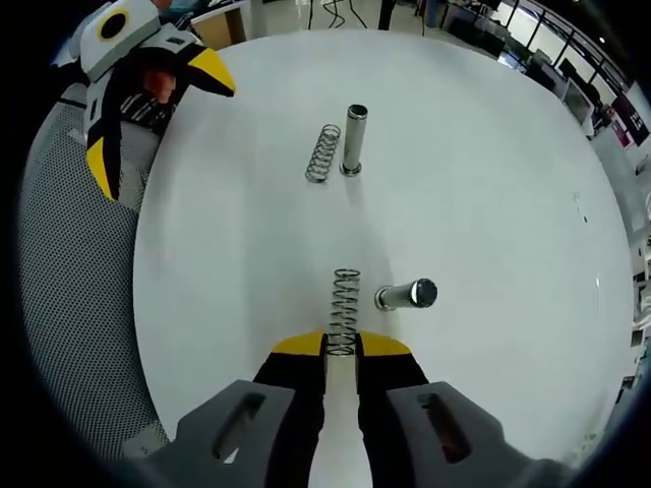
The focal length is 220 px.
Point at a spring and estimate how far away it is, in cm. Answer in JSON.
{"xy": [346, 299], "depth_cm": 13.0}
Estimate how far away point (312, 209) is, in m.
0.15
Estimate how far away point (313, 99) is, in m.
0.19
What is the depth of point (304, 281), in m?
0.13
